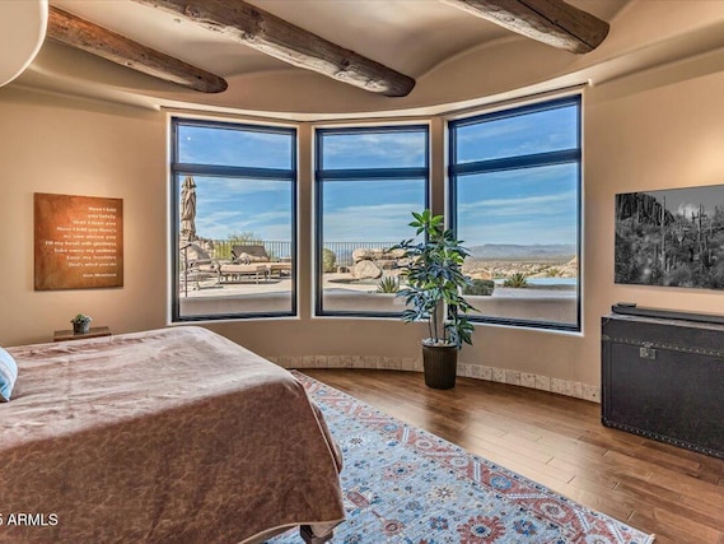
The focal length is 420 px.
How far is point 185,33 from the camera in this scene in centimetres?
366

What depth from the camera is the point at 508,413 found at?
3481 millimetres

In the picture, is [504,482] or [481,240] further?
[481,240]

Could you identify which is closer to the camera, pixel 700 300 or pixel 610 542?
pixel 610 542

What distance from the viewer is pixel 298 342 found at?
198 inches

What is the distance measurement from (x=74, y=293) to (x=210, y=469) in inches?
131

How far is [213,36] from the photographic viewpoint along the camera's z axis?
3.75 metres

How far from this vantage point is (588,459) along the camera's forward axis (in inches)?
106

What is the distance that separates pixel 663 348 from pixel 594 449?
0.88 meters

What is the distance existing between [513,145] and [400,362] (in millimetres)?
2695

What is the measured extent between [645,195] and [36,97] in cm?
543

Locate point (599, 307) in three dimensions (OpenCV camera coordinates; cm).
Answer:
(213, 32, 366)

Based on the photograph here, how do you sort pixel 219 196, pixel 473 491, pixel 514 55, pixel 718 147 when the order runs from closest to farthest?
pixel 473 491, pixel 718 147, pixel 514 55, pixel 219 196

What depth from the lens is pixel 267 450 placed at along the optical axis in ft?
5.80

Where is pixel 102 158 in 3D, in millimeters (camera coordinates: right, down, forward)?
(-2571, -1122, 4196)

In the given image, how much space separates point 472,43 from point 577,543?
4158mm

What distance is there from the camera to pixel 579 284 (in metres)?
3.91

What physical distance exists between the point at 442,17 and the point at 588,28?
46.3 inches

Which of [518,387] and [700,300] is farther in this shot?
[518,387]

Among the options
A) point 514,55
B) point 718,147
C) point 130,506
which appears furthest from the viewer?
point 514,55

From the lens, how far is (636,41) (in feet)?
9.96

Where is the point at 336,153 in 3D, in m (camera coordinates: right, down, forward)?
(-0.31, -1.44, 5.09)

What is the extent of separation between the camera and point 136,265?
172 inches
